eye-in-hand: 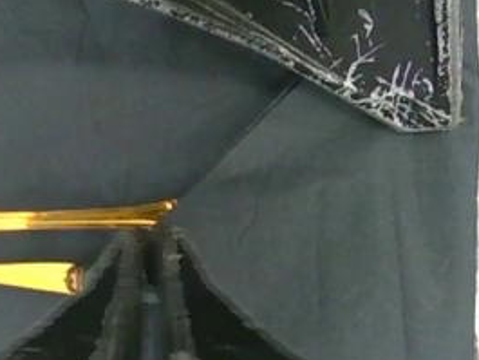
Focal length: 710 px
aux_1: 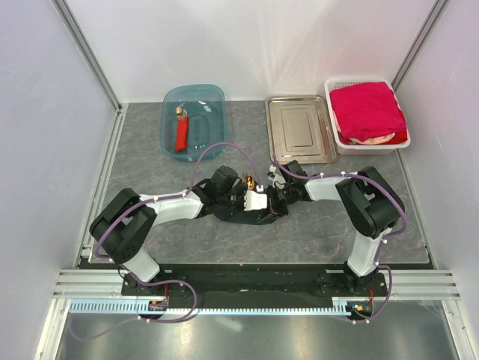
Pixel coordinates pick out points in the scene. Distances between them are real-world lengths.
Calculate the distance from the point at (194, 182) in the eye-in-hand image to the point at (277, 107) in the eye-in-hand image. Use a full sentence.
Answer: The Euclidean distance from the point at (194, 182) in the eye-in-hand image to the point at (277, 107) in the eye-in-hand image measures 27 mm.
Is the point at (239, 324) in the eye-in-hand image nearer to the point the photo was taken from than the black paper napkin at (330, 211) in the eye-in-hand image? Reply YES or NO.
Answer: YES
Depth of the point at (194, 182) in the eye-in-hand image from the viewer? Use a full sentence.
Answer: Measured from the camera, the point at (194, 182) in the eye-in-hand image is 173 mm away.
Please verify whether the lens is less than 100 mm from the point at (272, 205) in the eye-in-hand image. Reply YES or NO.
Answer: NO
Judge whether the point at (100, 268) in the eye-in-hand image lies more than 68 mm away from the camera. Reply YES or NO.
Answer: YES
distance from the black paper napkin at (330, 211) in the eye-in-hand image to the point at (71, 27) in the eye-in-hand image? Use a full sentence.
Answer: The actual distance between the black paper napkin at (330, 211) in the eye-in-hand image and the point at (71, 27) in the eye-in-hand image is close to 79 mm.
